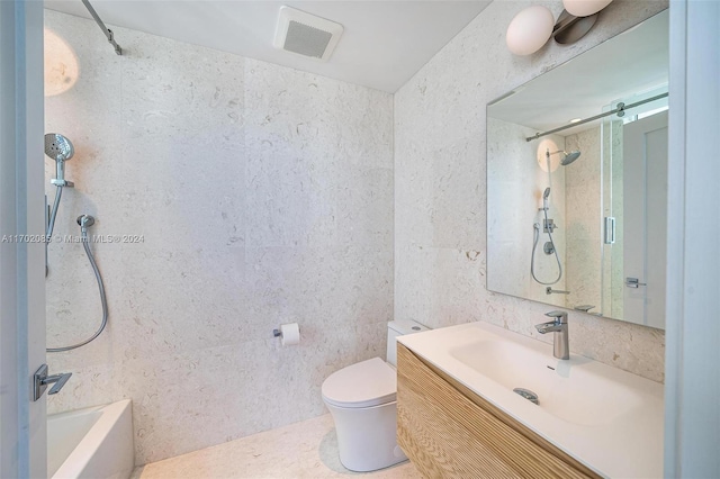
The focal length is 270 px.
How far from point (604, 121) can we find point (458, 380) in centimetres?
102

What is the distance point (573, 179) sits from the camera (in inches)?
40.0

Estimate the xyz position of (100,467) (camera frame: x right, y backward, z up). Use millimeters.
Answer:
(-1140, -1171, -1001)

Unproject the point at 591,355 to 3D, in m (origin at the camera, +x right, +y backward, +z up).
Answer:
(0.82, -0.94, -0.41)

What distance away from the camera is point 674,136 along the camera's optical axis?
34 centimetres

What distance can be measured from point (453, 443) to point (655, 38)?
1377 mm

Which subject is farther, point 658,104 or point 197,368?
point 197,368

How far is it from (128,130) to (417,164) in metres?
1.71

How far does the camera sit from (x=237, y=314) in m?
1.68

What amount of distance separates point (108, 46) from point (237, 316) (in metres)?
1.65

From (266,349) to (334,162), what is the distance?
136 centimetres

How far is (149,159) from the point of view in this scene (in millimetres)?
1498

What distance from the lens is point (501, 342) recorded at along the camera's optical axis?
1.11 meters

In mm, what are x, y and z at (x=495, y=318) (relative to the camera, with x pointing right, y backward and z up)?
(658, -1293, -385)

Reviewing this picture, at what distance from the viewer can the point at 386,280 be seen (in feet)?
6.91

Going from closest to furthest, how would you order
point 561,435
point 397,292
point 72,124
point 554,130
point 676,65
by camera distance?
1. point 676,65
2. point 561,435
3. point 554,130
4. point 72,124
5. point 397,292

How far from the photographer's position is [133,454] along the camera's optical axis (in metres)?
1.48

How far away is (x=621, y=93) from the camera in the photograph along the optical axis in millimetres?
886

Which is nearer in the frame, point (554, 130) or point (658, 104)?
point (658, 104)

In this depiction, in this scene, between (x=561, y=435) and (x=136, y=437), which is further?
(x=136, y=437)

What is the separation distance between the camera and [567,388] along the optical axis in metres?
0.87

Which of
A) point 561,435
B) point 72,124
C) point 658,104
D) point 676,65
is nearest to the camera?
point 676,65

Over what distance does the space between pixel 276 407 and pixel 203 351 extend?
0.62m
